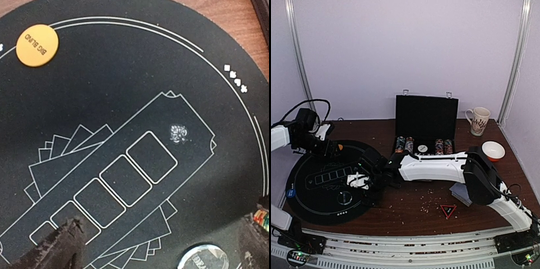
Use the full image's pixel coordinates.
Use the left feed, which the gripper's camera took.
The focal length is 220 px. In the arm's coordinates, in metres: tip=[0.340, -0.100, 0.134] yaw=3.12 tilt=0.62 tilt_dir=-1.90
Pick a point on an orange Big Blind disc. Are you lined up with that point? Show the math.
Orange Big Blind disc: pixel (37, 44)
Where the gripper would land, going straight down: (137, 188)
Offset right in the picture: about -0.112 m
Offset up in the picture: about 0.146 m
Picture right, in the arm's axes = (cos(yaw), sin(yaw)) = (cos(3.12), sin(3.12)) = (-1.000, 0.022)
Picture up, in the arm's axes = (-sin(yaw), cos(yaw)) = (-0.022, -1.000)
Move = offset right * picture right + offset up * picture up = -0.112 * (-1.000, 0.022) + 0.146 * (-0.022, -1.000) = (0.109, -0.148) m
Target = tip + move = (0.340, -0.100) + (0.109, -0.148) = (0.449, -0.248) m
Length of the move = sqrt(0.109^2 + (-0.148)^2) = 0.184 m
Lined up (within 0.02 m)? 0.184 >= 0.02, so no
